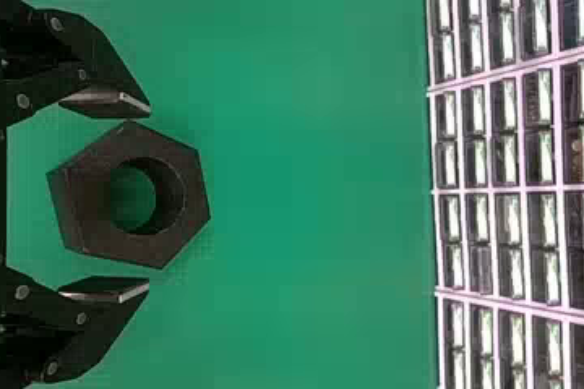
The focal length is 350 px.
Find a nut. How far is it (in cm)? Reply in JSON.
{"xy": [187, 192], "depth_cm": 23.7}
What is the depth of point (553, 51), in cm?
44.8
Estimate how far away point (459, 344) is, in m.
0.55
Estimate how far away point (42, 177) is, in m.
0.23
